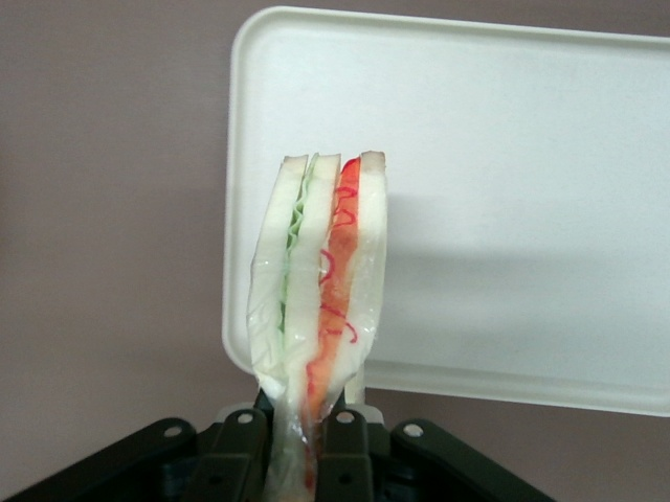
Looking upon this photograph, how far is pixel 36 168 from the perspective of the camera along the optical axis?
30.9 cm

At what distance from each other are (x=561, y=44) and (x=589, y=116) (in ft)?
0.172

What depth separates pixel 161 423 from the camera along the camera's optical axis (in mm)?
110

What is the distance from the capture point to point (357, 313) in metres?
0.141

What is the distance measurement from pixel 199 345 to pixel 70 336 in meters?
0.110

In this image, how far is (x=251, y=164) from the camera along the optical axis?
297 millimetres

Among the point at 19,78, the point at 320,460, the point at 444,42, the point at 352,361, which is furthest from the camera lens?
the point at 19,78

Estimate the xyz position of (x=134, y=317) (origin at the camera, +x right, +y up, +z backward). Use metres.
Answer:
(-0.166, -0.050, -0.330)

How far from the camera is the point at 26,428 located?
0.356m

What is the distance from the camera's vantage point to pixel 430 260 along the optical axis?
0.305 m

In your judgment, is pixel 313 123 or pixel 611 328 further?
pixel 611 328

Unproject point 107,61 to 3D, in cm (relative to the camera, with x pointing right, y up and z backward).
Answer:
(-16.6, 14.1, -29.0)

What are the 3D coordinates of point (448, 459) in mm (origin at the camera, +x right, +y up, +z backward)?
(27, -49, -97)

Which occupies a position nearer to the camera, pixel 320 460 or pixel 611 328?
pixel 320 460

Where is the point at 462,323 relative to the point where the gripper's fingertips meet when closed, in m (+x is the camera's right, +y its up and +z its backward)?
(0.108, 0.000, -0.151)

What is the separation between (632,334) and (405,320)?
0.573ft

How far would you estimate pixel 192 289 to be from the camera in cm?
32.3

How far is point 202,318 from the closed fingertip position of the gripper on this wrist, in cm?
19.0

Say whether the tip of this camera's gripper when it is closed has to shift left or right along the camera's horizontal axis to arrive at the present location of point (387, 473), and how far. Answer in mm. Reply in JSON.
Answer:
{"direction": "right", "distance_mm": 25}

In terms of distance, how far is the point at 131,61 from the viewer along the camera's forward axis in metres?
0.289

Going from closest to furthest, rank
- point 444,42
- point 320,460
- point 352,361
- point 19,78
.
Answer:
point 320,460 → point 352,361 → point 444,42 → point 19,78

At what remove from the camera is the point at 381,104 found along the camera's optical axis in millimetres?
284

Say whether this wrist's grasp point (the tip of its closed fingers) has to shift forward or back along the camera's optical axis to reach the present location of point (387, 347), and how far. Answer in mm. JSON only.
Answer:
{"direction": "forward", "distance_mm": 157}

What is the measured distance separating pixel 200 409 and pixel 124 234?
0.519 feet

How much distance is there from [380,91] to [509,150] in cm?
10.0

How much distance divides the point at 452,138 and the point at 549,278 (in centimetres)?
12.8
